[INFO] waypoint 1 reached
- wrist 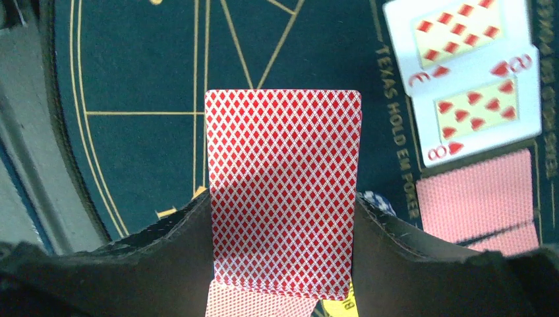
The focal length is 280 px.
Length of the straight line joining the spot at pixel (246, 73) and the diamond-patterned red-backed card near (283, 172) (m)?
0.10
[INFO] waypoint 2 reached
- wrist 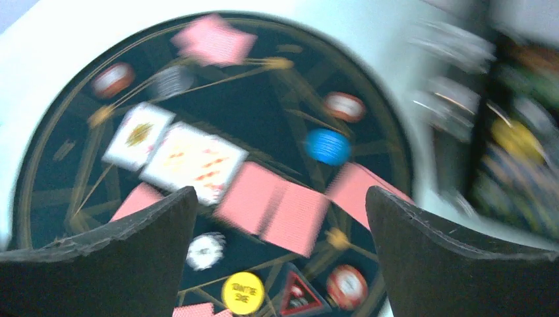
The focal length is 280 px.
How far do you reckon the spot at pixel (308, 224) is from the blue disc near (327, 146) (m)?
0.12
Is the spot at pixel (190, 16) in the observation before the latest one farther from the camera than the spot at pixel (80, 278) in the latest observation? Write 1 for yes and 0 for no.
1
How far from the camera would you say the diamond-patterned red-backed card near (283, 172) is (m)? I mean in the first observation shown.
0.12
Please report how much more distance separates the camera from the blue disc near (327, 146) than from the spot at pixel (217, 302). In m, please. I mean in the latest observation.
0.06
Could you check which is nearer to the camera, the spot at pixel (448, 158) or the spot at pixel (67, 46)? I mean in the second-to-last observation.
spot at pixel (67, 46)
